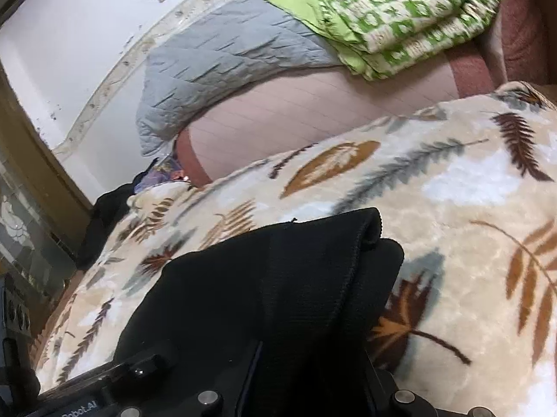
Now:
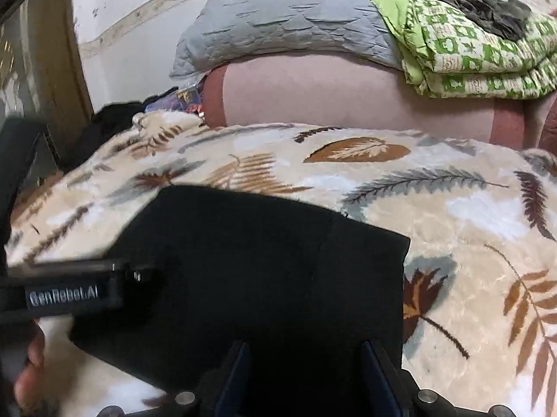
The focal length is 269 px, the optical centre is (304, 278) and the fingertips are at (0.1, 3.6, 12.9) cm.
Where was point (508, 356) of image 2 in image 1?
[519, 347]
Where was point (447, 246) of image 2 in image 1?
[432, 240]
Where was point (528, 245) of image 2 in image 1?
[524, 198]
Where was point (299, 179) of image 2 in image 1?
[277, 219]
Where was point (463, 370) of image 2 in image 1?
[465, 379]
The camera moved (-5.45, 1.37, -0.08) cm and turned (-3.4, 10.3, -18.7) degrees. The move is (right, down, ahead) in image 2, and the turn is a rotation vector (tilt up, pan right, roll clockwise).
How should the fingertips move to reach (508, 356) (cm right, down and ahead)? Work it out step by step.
Same point in image 1: (519, 347)
Lens distortion: too large to triangulate
Estimated depth ≈ 13.8 cm
Right of the camera ≈ 13.8 cm
Down from the camera ≈ 5.3 cm
Offset = (right, down, depth) - fingertips = (13.8, 5.3, 13.8) - (0.1, 3.6, 12.9) = (13.7, 1.7, 0.9) cm
Between the fingers? no
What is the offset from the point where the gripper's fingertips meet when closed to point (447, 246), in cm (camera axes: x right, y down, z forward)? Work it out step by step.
Same point in image 1: (432, 240)
Lens distortion: too large to triangulate
Estimated depth ≈ 21.1 cm
Right of the camera ≈ 12.6 cm
Down from the camera ≈ -2.8 cm
Offset = (right, down, depth) - fingertips = (12.6, -2.8, 21.1) - (0.1, 3.6, 12.9) = (12.5, -6.4, 8.2) cm
Between the fingers? no
